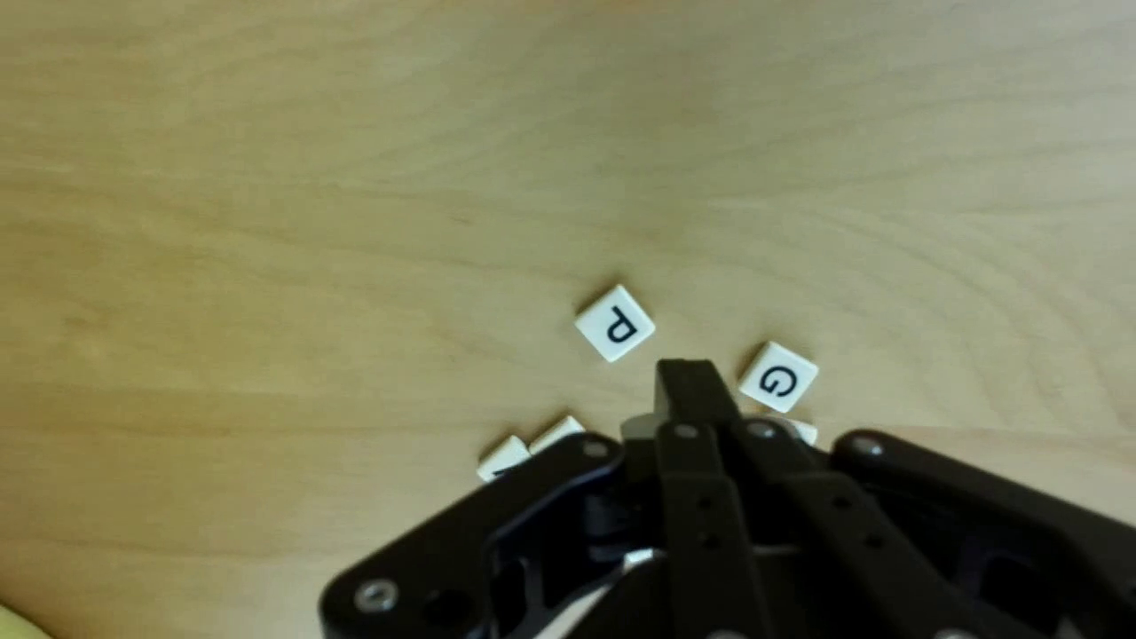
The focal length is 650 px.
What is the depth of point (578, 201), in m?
0.189
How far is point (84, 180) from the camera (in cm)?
19.0
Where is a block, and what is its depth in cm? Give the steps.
Pixel: (613, 322)
Opposite edges: (592, 343), (639, 305)
Size in pixels = √((639 − 592)² + (343 − 305)²) = 60 px
True size ≈ 1.9 cm
Depth = focal length × true size ÷ size in pixels = 650 × 1.9 ÷ 60 = 20.6 cm
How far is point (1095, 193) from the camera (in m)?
0.185
